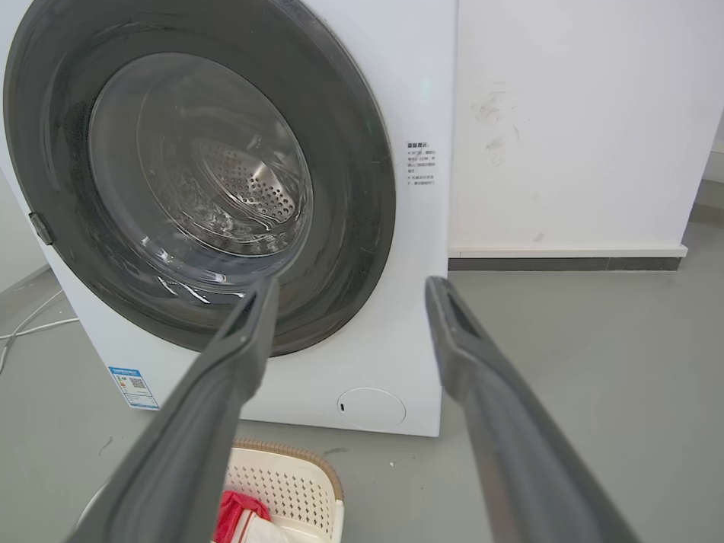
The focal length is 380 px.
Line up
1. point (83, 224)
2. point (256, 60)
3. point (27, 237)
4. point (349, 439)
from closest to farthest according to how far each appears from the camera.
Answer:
1. point (256, 60)
2. point (83, 224)
3. point (349, 439)
4. point (27, 237)

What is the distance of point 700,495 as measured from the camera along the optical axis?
1.853 feet

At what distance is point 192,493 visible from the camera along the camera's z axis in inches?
2.41

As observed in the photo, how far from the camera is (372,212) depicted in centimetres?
40.1

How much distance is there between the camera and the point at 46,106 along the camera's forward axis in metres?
0.408

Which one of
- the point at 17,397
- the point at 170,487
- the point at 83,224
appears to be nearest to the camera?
the point at 170,487

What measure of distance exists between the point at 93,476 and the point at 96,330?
26.9 centimetres

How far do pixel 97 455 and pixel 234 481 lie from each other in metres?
0.347

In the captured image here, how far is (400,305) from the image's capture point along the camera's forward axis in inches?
20.02

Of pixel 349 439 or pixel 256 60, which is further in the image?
pixel 349 439

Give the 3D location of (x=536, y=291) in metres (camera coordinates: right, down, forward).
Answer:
(0.467, 0.052, 1.033)

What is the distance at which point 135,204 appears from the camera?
0.532 metres

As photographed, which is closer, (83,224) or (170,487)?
(170,487)

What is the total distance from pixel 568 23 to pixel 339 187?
0.750m

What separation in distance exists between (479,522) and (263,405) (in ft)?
1.264

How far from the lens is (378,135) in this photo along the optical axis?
356 millimetres

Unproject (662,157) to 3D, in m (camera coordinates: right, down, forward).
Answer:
(0.723, -0.275, 0.914)

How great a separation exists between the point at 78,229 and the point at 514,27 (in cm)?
91.9

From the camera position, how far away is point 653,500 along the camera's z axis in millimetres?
565

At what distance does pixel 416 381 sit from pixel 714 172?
1.417 m

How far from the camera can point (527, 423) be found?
68 millimetres

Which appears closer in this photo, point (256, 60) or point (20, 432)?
point (256, 60)

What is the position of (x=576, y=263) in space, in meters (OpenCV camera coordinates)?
(0.602, -0.024, 1.081)
